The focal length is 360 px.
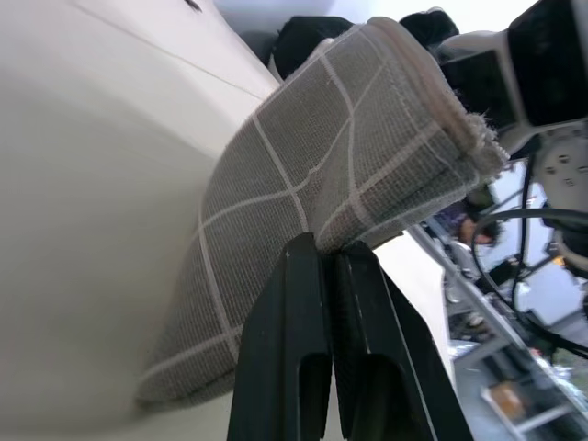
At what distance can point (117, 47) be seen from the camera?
0.873 ft

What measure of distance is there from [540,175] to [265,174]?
0.202 meters

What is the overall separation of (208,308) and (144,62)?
9.95 inches

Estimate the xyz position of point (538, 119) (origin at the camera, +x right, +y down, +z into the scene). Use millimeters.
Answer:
(118, -49, 172)

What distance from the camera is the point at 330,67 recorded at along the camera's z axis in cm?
13.0

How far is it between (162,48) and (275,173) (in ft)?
0.887

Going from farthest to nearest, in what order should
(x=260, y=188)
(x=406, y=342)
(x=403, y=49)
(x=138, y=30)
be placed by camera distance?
(x=138, y=30), (x=260, y=188), (x=403, y=49), (x=406, y=342)

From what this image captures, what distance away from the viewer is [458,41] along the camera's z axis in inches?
7.30

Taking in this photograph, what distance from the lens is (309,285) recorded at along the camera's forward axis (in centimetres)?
6.8

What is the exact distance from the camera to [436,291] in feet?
1.822

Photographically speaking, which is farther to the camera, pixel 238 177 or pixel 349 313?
pixel 238 177

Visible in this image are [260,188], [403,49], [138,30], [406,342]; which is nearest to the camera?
[406,342]

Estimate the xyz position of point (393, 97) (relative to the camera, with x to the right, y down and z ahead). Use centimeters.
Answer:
(2.2, -2.8, 8.0)

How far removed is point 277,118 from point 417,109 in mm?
81

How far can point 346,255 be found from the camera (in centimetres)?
7.4

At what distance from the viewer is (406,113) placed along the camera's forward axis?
7.4 cm

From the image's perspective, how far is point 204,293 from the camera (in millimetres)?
113

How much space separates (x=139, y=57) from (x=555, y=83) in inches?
10.89

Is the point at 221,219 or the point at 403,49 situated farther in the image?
the point at 221,219

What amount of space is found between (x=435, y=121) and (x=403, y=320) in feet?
0.123

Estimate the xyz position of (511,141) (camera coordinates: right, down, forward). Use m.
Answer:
(0.112, -0.042, 0.185)

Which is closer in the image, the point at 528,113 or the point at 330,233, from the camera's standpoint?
the point at 330,233

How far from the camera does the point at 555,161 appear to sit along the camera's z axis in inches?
8.89
